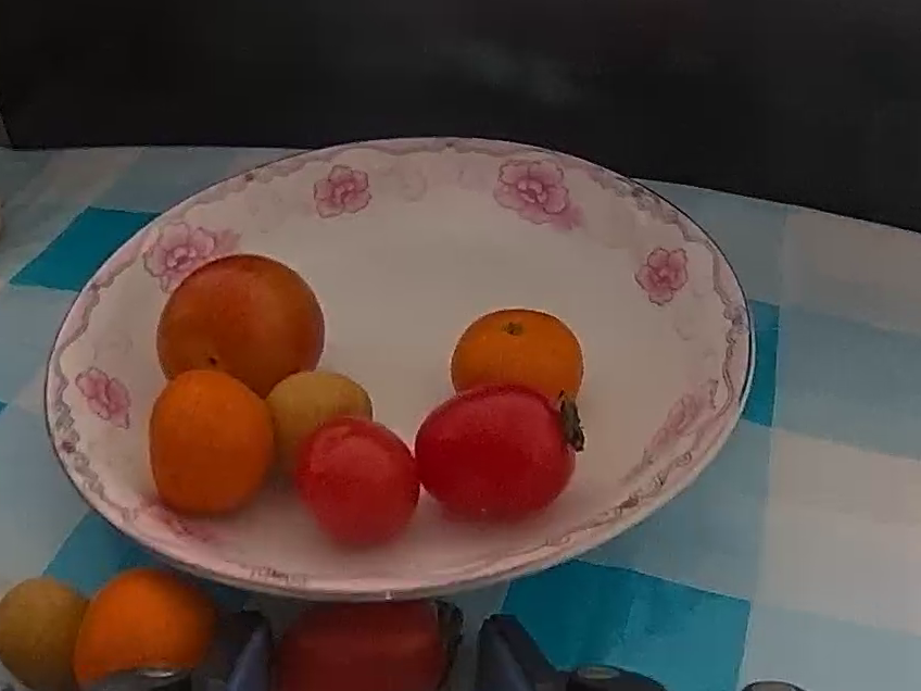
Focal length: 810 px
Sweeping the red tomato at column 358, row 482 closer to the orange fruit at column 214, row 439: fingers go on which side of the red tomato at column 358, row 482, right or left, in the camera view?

right

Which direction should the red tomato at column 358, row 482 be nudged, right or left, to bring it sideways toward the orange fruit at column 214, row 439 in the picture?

left

